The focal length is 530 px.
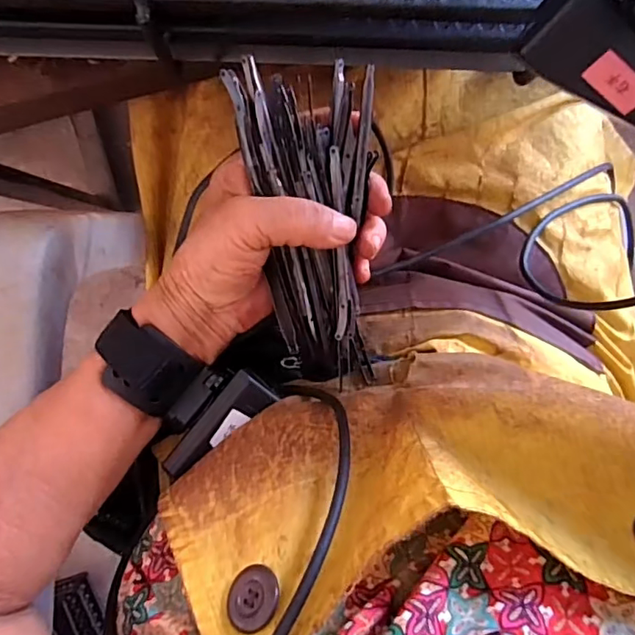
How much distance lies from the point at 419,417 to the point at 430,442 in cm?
2.2

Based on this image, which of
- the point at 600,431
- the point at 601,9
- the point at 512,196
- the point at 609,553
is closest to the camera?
the point at 601,9

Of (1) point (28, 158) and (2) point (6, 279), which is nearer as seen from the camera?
(2) point (6, 279)

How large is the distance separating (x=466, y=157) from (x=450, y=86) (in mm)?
61

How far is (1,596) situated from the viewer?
0.776ft

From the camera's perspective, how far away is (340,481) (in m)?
0.225

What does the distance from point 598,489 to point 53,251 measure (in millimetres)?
296

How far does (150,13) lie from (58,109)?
0.529ft

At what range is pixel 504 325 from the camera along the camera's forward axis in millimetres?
326

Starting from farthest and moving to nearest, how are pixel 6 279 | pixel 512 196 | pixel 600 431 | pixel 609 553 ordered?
pixel 512 196 → pixel 6 279 → pixel 600 431 → pixel 609 553

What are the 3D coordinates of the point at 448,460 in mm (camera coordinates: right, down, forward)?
(52, 57, 211)

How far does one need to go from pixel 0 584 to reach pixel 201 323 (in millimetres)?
143

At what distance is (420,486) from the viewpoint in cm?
19.4

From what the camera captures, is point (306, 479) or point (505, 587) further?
point (306, 479)

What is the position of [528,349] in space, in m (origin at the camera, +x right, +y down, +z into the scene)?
(0.128, 0.019, 0.323)

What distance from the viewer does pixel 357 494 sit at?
0.240 metres

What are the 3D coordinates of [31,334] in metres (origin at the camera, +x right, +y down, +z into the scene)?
(-0.152, 0.009, 0.282)

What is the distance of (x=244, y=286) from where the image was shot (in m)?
0.257

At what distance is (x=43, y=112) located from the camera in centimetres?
37.3

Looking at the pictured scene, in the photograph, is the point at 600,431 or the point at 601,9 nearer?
the point at 601,9

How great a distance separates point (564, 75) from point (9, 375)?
293 millimetres

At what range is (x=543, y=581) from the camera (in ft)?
0.662

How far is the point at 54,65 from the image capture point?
34.5 centimetres
